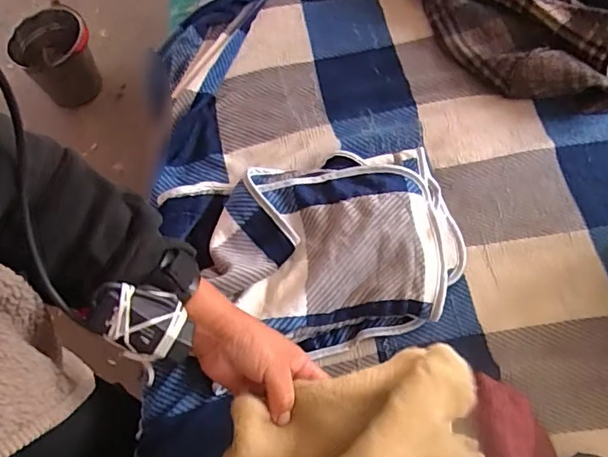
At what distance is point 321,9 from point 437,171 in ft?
1.407

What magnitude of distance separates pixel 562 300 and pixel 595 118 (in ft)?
1.124

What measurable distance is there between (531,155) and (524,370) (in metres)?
0.348

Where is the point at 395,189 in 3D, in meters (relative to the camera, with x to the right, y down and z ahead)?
(0.131, -0.054, 0.755)

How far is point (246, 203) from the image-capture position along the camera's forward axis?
73.9 cm

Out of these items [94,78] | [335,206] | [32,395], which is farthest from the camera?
[94,78]

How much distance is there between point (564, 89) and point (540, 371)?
449 millimetres

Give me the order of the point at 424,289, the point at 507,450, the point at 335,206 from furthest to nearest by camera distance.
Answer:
1. the point at 335,206
2. the point at 424,289
3. the point at 507,450

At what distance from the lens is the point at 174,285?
395mm

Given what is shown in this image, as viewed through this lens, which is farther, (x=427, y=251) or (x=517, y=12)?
(x=517, y=12)

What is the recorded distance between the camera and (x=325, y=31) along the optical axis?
1.012 metres

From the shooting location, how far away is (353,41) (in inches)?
39.20

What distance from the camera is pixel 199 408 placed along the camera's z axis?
2.213ft

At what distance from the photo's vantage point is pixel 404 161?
2.614 feet

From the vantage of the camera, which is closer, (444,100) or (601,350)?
(601,350)

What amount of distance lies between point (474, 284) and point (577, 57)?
0.409 meters

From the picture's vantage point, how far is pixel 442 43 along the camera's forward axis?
93.7 cm

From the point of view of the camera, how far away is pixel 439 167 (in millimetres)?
831

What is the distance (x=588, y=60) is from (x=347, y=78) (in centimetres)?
38.6

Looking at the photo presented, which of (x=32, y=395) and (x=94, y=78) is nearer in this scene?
(x=32, y=395)

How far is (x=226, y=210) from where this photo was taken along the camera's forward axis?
74.8 centimetres

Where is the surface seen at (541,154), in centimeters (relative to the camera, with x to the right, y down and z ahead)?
(37.3, -11.5, 82.8)

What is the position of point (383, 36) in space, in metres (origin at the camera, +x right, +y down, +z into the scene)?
(0.147, -0.349, 0.989)
